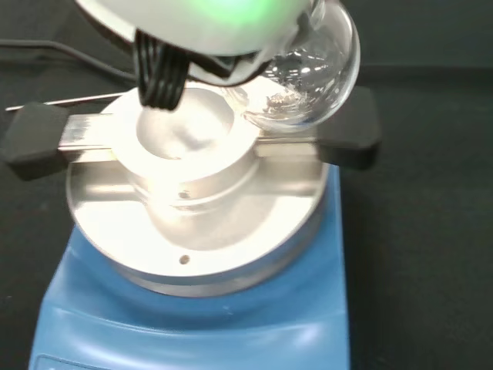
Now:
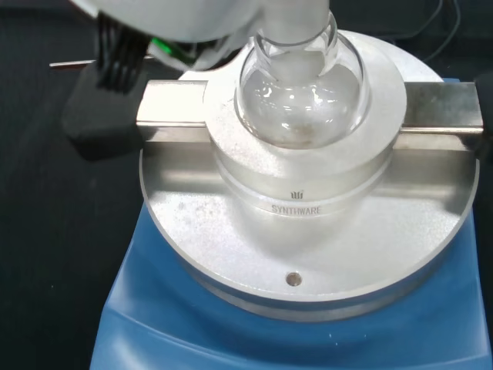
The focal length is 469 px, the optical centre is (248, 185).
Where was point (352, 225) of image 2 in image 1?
[232, 216]
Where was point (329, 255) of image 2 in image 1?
[213, 240]
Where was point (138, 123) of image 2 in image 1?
[60, 148]
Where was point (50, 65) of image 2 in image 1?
[6, 109]
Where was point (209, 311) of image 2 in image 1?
[129, 296]
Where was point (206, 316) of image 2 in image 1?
[126, 300]
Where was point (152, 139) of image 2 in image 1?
[73, 160]
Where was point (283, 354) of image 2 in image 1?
[186, 324]
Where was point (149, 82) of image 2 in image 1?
[71, 116]
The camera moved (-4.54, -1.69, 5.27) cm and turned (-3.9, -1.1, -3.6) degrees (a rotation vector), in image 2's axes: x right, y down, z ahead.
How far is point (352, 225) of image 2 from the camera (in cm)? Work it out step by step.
In image 1: (232, 216)
Lens distortion: small
Without the rotation = (232, 216) rotated by (3.9, 1.1, 3.6) degrees = (240, 183)
Parallax in x = 240 - 352 = -112 px
Pixels from centre = 240 - 248 = -8 px
Depth = (focal length · move right - pixels from centre · move ahead) / parallax = (469 · (-4.54) - (-8) · 5.27) / (-112) = (-2129.26 - (-42.16)) / (-112) = -2087.1 / (-112) = 18.6 cm
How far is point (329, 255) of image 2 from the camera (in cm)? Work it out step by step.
In image 1: (213, 240)
Lens distortion: small
Without the rotation = (213, 240) rotated by (3.9, 1.1, 3.6) degrees = (220, 206)
Parallax in x = 220 - 329 = -109 px
Pixels from centre = 220 - 248 = -28 px
Depth = (focal length · move right - pixels from centre · move ahead) / parallax = (469 · (-4.54) - (-28) · 5.27) / (-109) = (-2129.26 - (-147.56)) / (-109) = -1981.7 / (-109) = 18.2 cm
